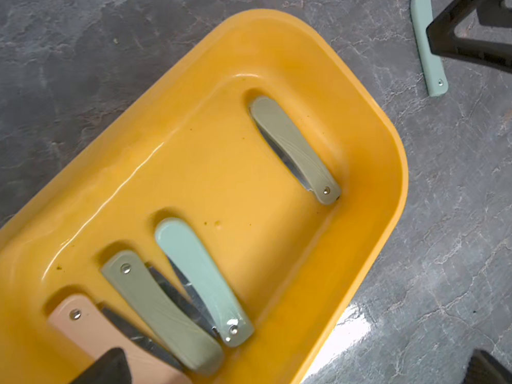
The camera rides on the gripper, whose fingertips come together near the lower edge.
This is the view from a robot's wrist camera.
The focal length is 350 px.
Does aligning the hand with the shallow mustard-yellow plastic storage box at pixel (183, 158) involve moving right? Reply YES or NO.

NO.

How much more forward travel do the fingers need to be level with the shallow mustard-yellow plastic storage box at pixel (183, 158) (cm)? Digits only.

16.1

